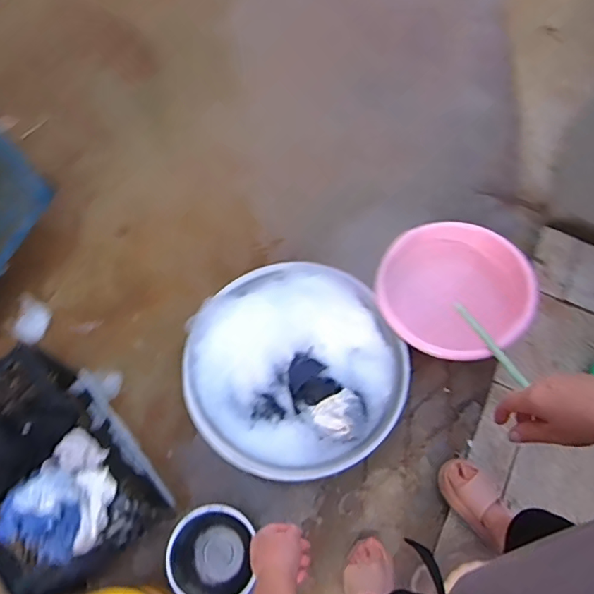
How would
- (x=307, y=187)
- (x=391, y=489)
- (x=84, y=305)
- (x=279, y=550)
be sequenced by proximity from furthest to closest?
(x=307, y=187) > (x=84, y=305) > (x=391, y=489) > (x=279, y=550)

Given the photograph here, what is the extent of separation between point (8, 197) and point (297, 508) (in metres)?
1.071

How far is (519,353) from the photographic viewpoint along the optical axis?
143.7cm

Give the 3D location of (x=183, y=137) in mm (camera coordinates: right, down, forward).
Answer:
(-457, -645, 2041)

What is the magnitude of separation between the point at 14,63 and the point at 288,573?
1.940m

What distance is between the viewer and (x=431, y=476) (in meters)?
1.306

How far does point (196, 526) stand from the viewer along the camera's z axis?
125.6 centimetres

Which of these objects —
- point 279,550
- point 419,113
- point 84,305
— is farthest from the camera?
point 419,113

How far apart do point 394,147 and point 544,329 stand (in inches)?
33.87

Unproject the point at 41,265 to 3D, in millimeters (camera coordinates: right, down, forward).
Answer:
(-848, -104, 1676)

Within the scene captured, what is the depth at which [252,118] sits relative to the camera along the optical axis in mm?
2011

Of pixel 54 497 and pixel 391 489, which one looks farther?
pixel 391 489

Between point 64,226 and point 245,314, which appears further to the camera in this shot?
point 64,226

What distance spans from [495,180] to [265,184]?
90.4 cm

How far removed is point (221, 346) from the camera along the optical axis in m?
1.317

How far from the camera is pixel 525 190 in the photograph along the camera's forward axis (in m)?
1.752

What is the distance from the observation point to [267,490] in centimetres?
136.3

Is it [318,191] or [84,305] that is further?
[318,191]

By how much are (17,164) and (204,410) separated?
0.757 m

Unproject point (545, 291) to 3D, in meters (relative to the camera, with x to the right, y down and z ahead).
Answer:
(0.739, -0.016, 1.502)

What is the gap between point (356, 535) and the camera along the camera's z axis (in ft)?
4.243

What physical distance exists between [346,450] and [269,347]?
32.8 cm

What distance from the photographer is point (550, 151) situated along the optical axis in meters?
1.850
